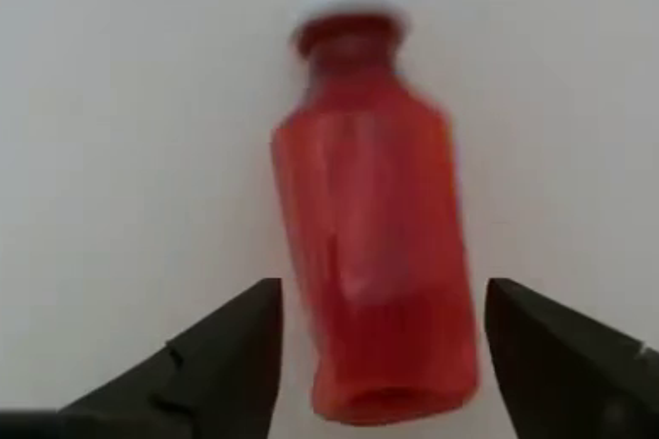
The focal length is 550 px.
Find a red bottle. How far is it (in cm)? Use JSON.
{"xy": [375, 244], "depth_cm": 10.3}
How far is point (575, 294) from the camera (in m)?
0.151
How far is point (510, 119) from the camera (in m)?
0.156
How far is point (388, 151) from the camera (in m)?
0.105
